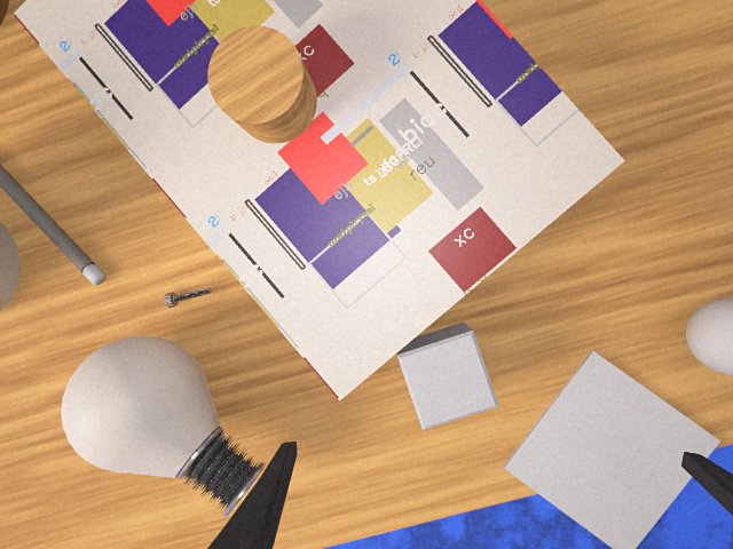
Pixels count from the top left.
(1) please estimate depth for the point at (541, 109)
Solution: I'd say 17.7 cm.
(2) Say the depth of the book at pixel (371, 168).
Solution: Estimated at 18.2 cm.
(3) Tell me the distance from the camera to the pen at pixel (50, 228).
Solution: Roughly 22.1 cm.
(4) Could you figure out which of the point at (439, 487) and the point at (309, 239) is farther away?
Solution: Probably the point at (439, 487).
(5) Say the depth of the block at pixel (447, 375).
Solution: About 18.3 cm from the camera.
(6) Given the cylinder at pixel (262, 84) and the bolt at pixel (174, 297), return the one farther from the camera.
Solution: The bolt sits farther back.
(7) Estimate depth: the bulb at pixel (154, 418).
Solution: The bulb at pixel (154, 418) sits about 17.5 cm away.
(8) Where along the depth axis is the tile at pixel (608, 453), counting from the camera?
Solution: The depth is 20.7 cm.
